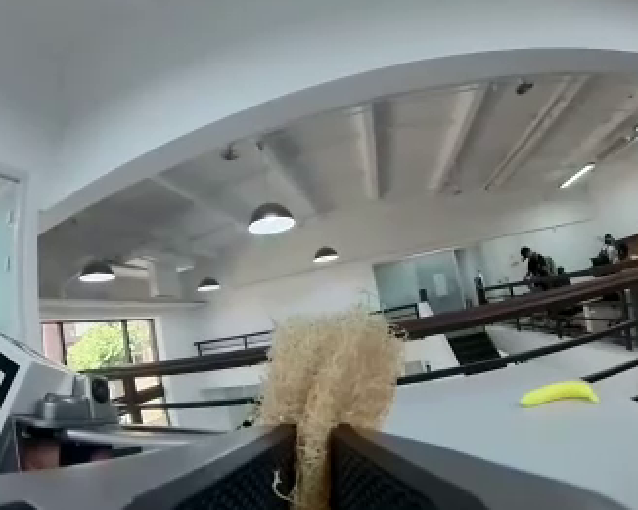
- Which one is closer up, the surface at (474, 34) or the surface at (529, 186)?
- The surface at (474, 34)
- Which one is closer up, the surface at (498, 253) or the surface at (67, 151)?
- The surface at (67, 151)
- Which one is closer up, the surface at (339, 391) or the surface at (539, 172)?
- The surface at (339, 391)
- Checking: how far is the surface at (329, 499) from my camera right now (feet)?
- Approx. 0.3 feet
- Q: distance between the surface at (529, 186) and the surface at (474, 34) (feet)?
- Approx. 16.6 feet
